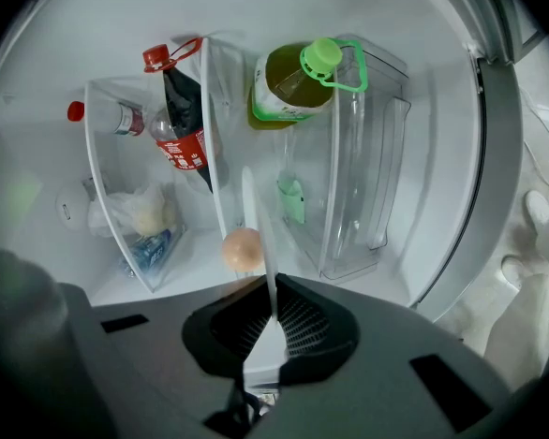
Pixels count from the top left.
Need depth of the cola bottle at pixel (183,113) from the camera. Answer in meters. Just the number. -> 0.136
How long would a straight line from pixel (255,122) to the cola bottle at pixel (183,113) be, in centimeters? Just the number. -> 18.6
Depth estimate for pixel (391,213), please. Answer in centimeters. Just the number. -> 23.7
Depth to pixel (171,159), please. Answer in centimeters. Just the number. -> 19.5
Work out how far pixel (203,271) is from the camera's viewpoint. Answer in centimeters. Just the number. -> 31.1
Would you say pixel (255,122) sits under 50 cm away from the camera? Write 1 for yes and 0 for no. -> 1
